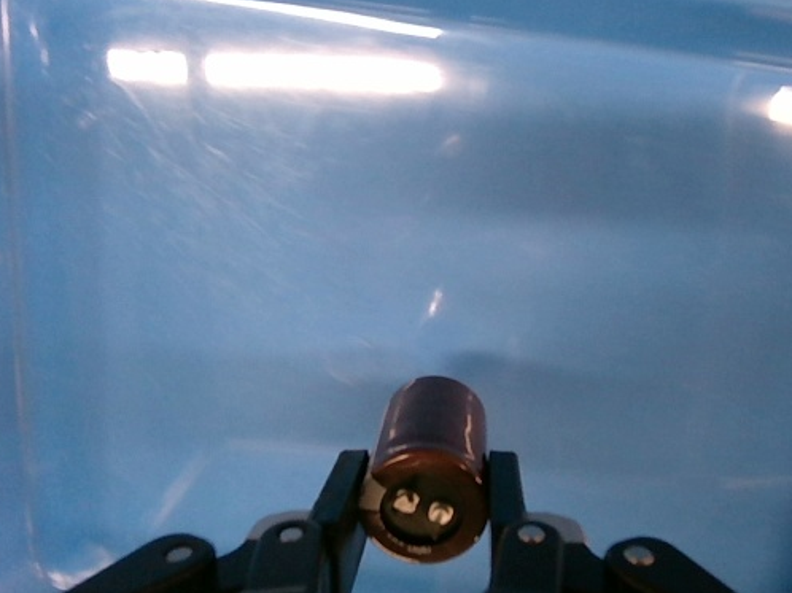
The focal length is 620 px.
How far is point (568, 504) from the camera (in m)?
0.21
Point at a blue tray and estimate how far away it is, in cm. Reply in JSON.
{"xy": [302, 151], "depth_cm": 18.7}
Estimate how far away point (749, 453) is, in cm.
20.8
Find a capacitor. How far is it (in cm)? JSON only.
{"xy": [425, 493], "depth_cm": 13.6}
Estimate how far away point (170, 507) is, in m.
0.22
